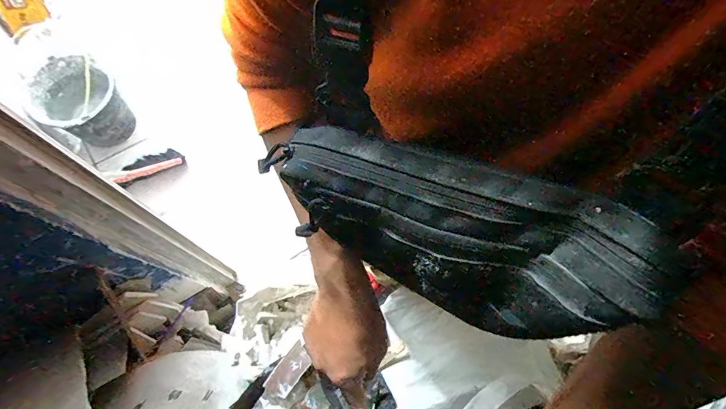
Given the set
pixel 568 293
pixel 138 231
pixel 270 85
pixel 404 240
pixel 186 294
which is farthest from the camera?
pixel 186 294

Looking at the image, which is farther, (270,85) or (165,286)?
(165,286)

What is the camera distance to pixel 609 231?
0.604 ft

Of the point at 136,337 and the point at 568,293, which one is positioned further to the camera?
the point at 136,337

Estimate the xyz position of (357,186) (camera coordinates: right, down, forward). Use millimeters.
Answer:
(-4, -11, 238)

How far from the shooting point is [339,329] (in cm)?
36.1

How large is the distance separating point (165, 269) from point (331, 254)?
588 mm

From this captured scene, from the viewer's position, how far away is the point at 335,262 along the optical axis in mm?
356

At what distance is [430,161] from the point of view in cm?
22.2

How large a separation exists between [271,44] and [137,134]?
4.222 feet

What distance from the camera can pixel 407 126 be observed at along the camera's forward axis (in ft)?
0.73

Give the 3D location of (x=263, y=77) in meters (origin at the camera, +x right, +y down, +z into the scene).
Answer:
(-0.084, -0.108, 0.327)

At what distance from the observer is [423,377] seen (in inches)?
28.49

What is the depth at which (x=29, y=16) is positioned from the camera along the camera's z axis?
1.28 metres

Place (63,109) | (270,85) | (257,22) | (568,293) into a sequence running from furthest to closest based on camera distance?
(63,109) → (270,85) → (257,22) → (568,293)

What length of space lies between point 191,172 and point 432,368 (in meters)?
1.13

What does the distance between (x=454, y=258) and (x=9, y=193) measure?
1.573 feet

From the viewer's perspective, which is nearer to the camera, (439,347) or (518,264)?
(518,264)

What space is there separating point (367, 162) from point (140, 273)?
0.67m

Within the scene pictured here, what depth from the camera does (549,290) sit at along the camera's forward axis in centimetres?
21.1

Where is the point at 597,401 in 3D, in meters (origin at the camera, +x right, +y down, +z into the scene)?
(0.188, 0.158, 0.309)

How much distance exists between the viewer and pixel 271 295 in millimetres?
754

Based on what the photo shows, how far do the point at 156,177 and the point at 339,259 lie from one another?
47.18 inches
